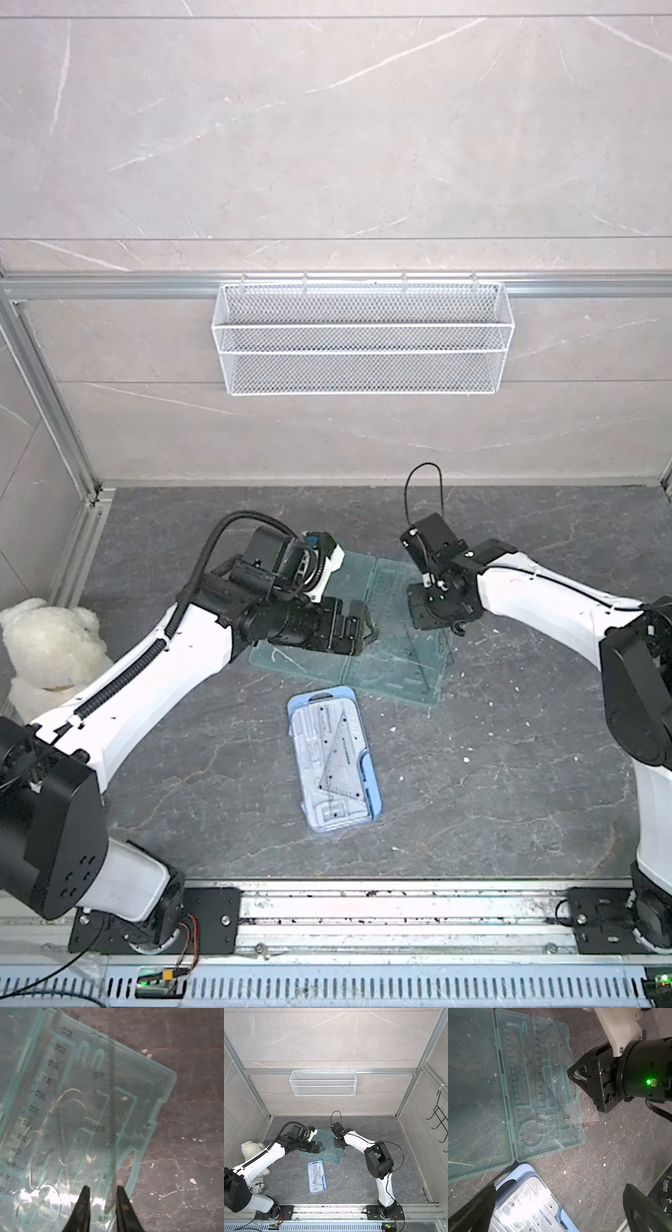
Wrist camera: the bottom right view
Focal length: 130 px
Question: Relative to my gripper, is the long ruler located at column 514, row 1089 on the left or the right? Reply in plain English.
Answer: My answer: left.

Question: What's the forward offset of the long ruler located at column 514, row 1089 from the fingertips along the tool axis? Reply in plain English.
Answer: Around 17.4 centimeters to go.

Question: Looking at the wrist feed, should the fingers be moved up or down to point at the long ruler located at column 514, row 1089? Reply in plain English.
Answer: That's a move up.

